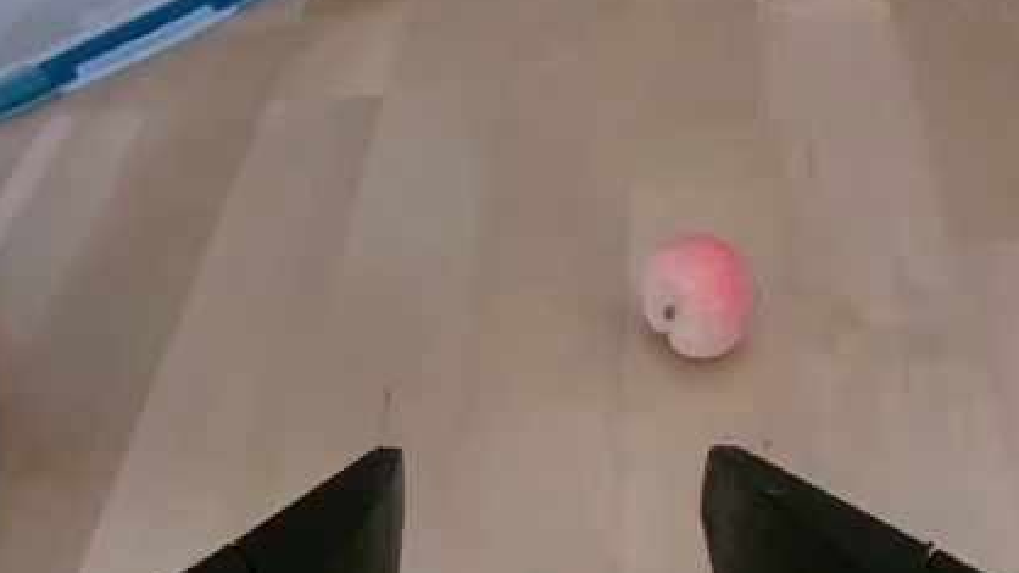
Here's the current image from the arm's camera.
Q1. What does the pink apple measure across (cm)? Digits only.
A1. 3.2

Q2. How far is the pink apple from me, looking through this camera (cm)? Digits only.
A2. 20.3

